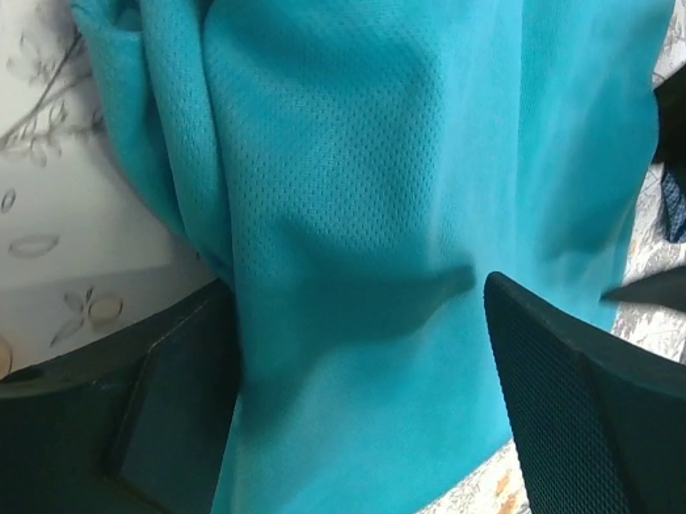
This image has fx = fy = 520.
Operator: how far the teal cloth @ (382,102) from gripper fingers
Answer in inches. A rough figure will do. Just the number.
Robot: 2
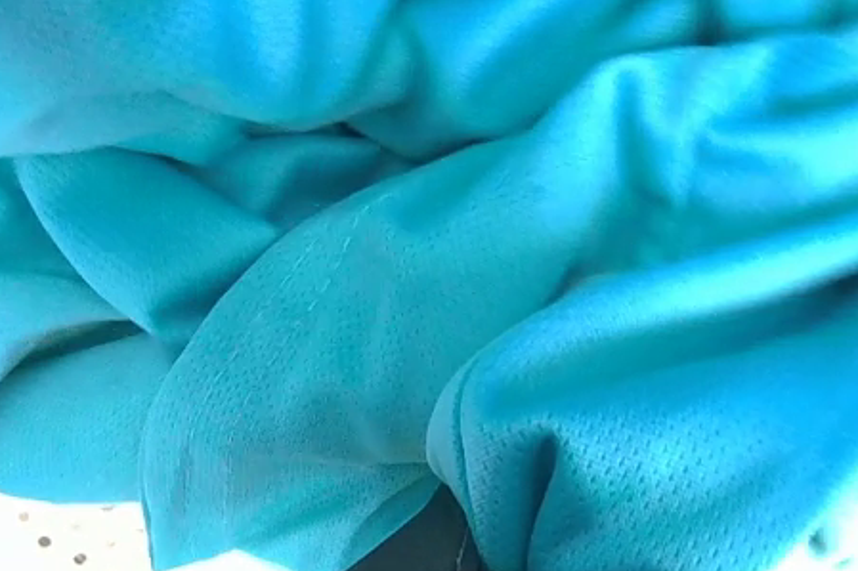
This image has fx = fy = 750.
Operator: how far the teal cloth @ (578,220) from gripper fingers
Answer in inches. A rough figure will do. Just the number.
Robot: 2
